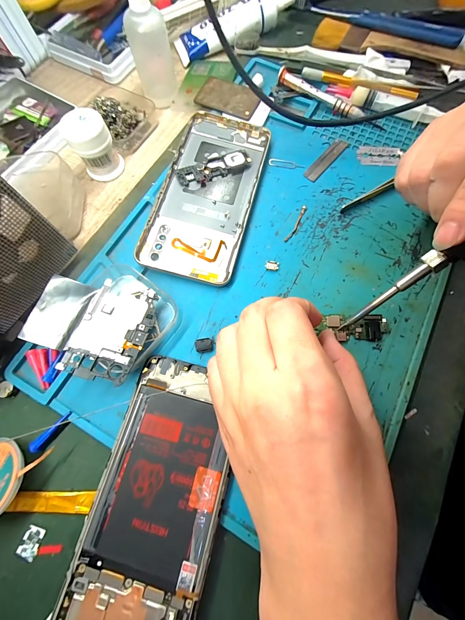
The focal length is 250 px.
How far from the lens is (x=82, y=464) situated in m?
0.160

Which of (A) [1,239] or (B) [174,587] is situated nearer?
(B) [174,587]

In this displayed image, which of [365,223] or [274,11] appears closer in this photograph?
[365,223]

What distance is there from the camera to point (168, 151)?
0.235 metres

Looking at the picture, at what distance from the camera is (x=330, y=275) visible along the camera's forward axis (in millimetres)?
195

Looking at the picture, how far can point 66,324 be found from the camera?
0.162 m

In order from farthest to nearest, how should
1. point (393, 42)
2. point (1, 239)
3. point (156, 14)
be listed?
point (393, 42) → point (156, 14) → point (1, 239)

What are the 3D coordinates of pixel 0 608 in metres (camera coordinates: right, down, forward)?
(-0.129, 0.166, 0.138)

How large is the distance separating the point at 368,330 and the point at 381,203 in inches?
4.53

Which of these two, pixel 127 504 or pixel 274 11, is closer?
pixel 127 504

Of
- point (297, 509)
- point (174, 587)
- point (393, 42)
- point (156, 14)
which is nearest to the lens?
point (297, 509)

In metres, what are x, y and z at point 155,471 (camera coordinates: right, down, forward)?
(-0.046, 0.096, 0.148)

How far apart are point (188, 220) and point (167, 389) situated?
0.437 ft

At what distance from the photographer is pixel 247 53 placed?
27.2cm

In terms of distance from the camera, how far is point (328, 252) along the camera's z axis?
0.201m

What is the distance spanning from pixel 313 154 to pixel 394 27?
18.5 centimetres

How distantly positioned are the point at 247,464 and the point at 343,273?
15.0cm

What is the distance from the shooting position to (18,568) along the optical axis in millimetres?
142

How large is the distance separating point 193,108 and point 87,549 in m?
0.353

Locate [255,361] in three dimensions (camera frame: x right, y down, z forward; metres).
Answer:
(0.011, 0.025, 0.121)

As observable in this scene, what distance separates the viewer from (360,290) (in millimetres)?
191

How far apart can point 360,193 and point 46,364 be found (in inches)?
11.11

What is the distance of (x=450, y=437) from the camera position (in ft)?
0.520
